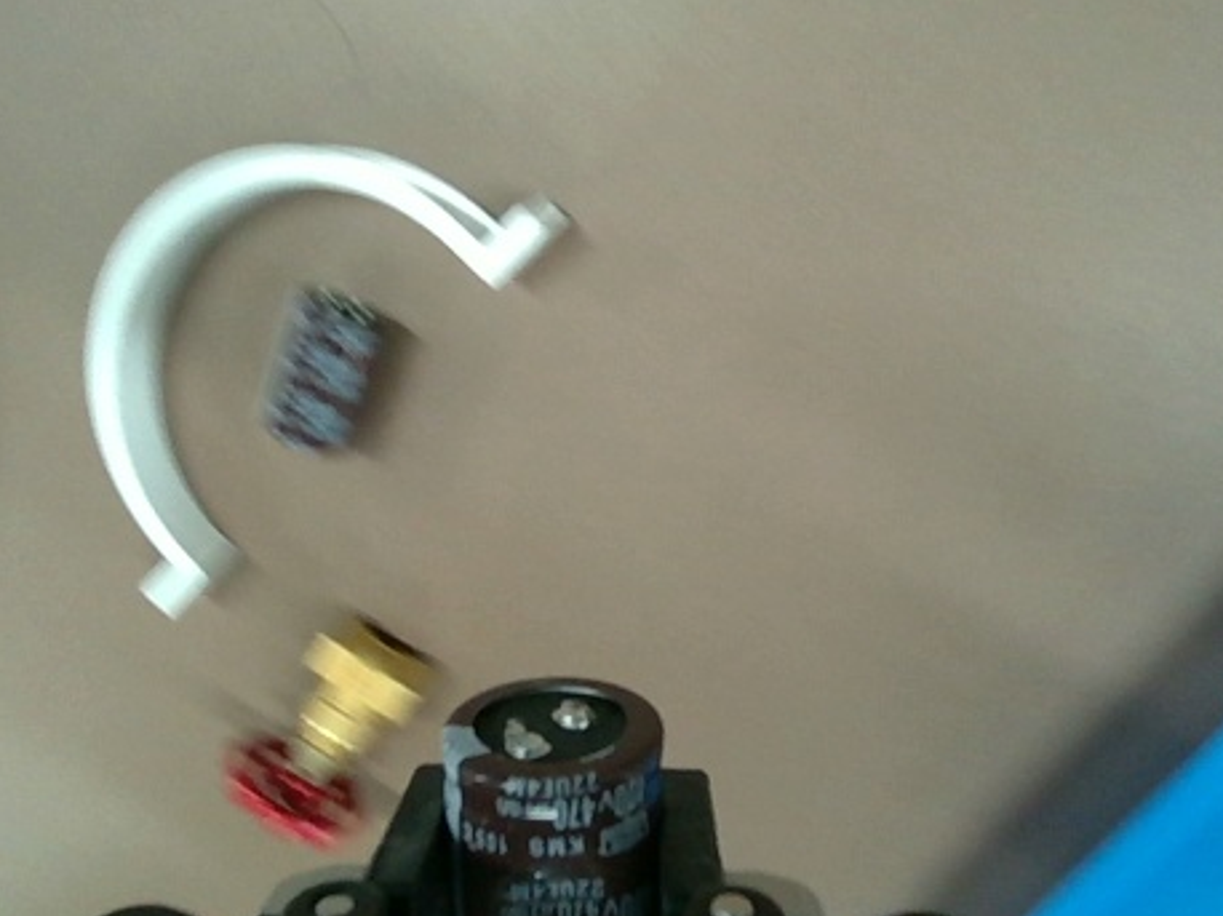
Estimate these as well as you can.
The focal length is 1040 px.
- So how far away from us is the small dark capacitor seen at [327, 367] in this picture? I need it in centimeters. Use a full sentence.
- From where the picture was taken, the small dark capacitor seen at [327, 367] is about 32.8cm away.
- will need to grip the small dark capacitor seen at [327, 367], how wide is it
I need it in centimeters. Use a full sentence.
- The small dark capacitor seen at [327, 367] has a width of 3.0cm.
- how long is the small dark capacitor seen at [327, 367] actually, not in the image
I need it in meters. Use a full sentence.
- Physically, the small dark capacitor seen at [327, 367] is about 0.050m in length.
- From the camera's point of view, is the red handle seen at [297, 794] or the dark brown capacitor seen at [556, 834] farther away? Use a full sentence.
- Between the dark brown capacitor seen at [556, 834] and the red handle seen at [297, 794], the one lying at greater depth is the red handle.
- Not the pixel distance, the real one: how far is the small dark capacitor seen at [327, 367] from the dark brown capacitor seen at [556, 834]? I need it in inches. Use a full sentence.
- A string stretched from the small dark capacitor seen at [327, 367] to the dark brown capacitor seen at [556, 834] would measure 8.9in.
